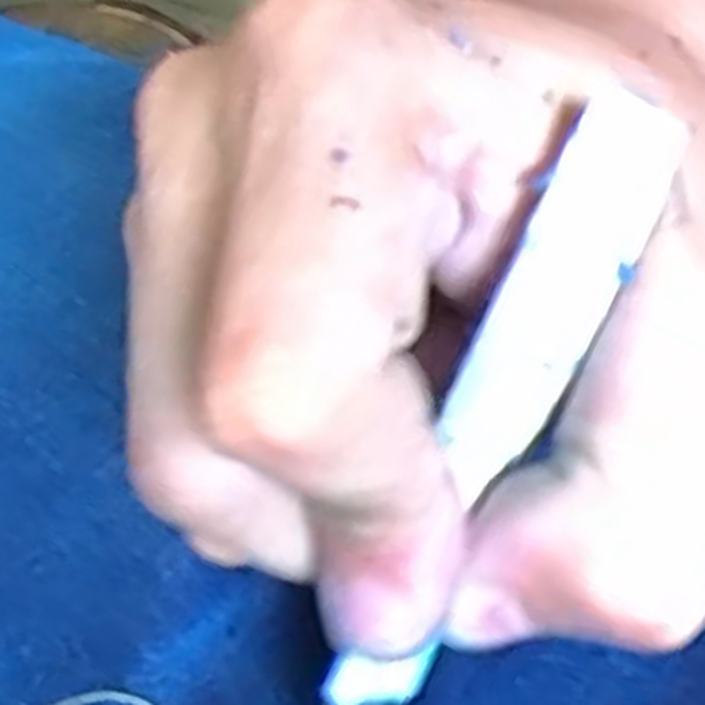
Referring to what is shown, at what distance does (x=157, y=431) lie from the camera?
146 millimetres

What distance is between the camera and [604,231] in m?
0.154

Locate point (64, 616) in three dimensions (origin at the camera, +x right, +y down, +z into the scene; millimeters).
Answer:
(-43, 40, 177)

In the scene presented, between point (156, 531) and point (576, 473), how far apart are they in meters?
0.070

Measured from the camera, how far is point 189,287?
0.486ft

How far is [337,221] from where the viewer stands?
0.132 meters

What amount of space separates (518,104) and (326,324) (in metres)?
0.043

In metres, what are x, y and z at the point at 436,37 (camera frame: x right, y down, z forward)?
(0.010, -0.038, 0.149)

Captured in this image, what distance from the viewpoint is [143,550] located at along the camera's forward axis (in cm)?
18.2

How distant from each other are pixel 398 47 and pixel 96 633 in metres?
0.093

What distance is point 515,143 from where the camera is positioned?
152mm

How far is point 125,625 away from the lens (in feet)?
0.570

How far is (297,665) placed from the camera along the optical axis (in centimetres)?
17.6

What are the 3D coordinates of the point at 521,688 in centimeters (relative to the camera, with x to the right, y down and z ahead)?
(2.4, 4.8, 17.2)

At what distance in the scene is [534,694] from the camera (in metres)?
0.172
